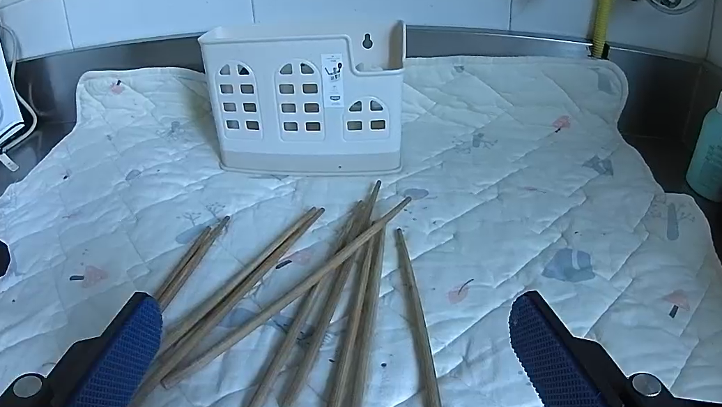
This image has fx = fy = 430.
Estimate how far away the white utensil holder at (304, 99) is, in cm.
42.1
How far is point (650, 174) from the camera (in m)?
0.390
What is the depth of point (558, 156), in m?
0.436
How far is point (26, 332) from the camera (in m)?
0.257
